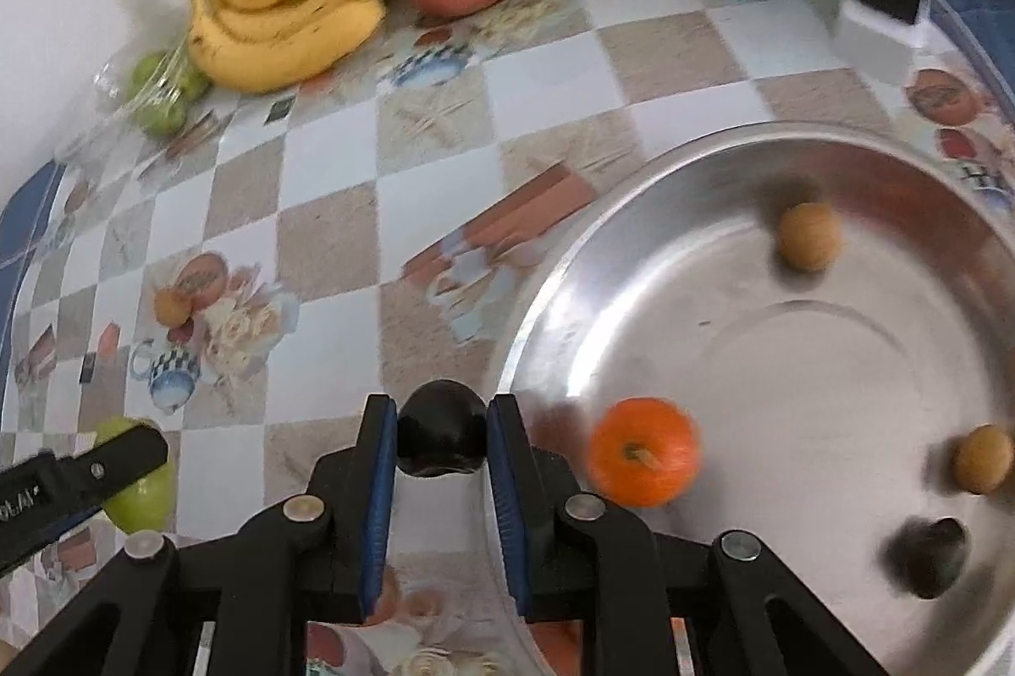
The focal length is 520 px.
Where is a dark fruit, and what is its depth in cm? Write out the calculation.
Position in the image: (439, 437)
Opposite edges: (441, 380), (441, 474)
Apparent span = 474 - 380 = 94 px
Actual span ≈ 2.4 cm
Depth = focal length · actual span / apparent span = 520 · 2.4 / 94 = 13.3 cm
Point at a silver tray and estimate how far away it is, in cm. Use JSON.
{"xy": [830, 392], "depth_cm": 14.5}
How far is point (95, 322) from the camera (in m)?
0.342
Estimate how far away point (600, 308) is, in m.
0.186
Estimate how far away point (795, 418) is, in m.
0.149
